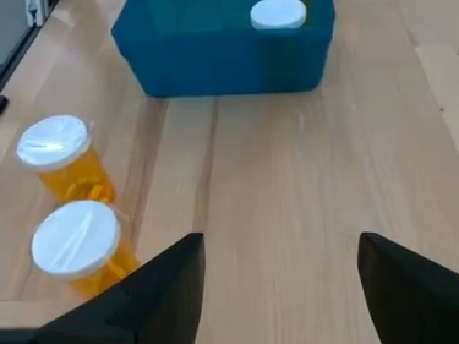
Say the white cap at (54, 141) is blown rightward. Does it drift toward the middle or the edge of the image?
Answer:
The middle
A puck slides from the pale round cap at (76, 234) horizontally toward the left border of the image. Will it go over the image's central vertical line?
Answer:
No
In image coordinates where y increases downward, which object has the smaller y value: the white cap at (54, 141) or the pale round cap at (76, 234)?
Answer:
The white cap
